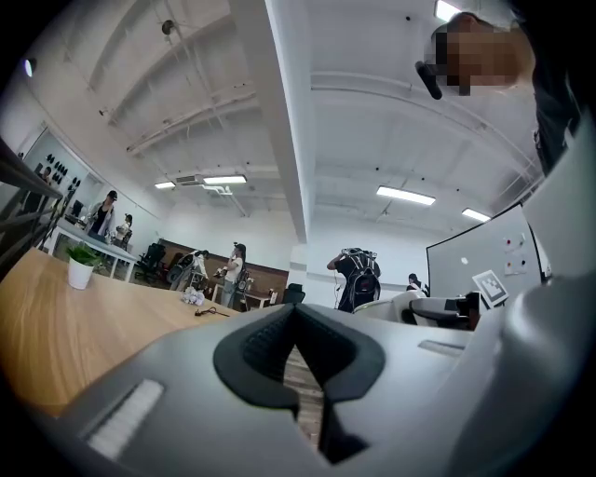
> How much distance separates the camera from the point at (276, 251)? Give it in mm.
3898
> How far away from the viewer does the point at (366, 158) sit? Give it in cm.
244.9
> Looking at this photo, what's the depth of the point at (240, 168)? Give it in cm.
322.4
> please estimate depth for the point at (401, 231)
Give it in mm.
3603
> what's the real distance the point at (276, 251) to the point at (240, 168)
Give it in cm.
240.0
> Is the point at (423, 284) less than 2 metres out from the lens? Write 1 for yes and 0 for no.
0
